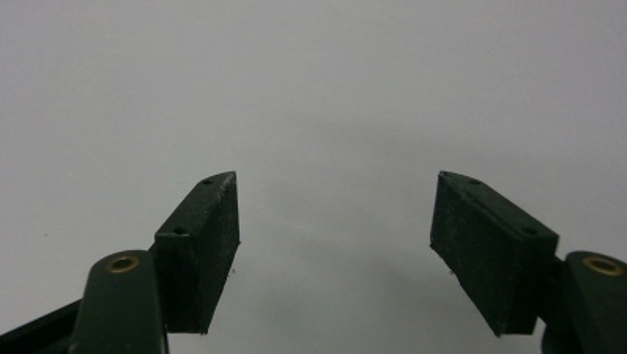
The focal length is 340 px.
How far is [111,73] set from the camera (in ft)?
0.643

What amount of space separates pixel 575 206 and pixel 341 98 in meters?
0.109

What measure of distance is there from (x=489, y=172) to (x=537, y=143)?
0.030 m

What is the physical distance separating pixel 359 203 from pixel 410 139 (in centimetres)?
4.2

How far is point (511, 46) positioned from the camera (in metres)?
0.194

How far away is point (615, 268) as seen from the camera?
63 mm

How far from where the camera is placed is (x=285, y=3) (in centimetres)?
23.3

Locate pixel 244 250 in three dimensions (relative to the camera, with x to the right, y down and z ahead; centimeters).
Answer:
(-2.6, 2.8, 12.8)

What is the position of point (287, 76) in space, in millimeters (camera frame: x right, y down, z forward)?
(-14, -55, 187)

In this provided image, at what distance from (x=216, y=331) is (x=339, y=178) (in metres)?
0.074

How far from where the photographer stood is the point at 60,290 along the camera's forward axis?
122 mm

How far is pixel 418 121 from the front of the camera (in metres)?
0.163

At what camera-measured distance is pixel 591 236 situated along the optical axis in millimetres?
126

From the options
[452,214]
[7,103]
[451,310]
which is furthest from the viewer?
[7,103]

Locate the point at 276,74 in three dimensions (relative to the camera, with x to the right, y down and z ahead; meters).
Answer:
(-0.020, -0.057, 0.188)

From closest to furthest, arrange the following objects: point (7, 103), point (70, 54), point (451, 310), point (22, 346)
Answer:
point (22, 346) → point (451, 310) → point (7, 103) → point (70, 54)

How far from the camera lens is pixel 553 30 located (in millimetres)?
201

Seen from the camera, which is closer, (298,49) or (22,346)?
(22,346)

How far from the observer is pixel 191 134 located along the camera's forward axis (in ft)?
0.538

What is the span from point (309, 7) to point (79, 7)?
6.71 inches

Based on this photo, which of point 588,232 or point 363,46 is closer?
point 588,232

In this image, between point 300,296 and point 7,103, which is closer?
point 300,296

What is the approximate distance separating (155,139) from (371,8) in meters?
0.159
